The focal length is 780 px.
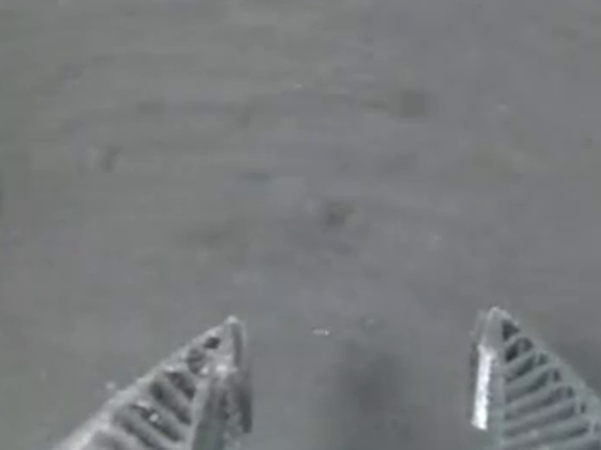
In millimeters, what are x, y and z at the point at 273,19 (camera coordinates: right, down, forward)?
(-6, -46, 175)

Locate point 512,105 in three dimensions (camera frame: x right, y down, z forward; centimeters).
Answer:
(4.7, -2.7, 17.2)

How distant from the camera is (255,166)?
16.6 centimetres

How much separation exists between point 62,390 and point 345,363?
0.055 m

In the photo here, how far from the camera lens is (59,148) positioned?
0.543 feet

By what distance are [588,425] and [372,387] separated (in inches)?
2.32

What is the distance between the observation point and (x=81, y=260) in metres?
0.159

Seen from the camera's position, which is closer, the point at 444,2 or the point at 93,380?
the point at 93,380

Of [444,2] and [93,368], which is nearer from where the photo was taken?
[93,368]

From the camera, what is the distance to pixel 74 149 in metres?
0.165

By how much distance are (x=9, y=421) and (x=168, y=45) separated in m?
0.085

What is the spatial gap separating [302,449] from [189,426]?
0.168ft

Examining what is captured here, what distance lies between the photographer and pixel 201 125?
16.8cm

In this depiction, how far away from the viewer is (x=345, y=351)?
156 millimetres

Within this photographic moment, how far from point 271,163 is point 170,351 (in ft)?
0.146

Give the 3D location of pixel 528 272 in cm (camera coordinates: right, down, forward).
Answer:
(4.8, 1.0, 16.2)

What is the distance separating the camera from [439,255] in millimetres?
162

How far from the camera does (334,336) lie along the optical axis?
15.7 centimetres

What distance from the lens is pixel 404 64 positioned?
0.174 metres

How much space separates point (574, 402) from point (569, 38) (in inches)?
3.99
